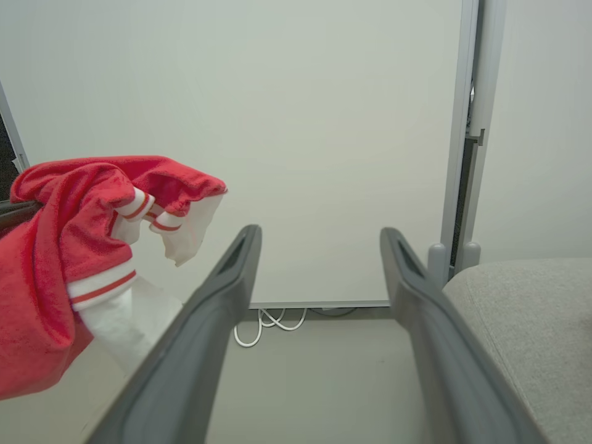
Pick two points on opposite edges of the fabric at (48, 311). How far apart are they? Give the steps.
Real size: about 14.5 cm
Edge pixels: (5, 397), (126, 156)
Size in pixels = sqrt((126 - 5)^2 + (397 - 156)^2) = 270 px
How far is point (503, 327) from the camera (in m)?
0.328
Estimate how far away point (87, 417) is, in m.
0.609
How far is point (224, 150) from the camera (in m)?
0.656
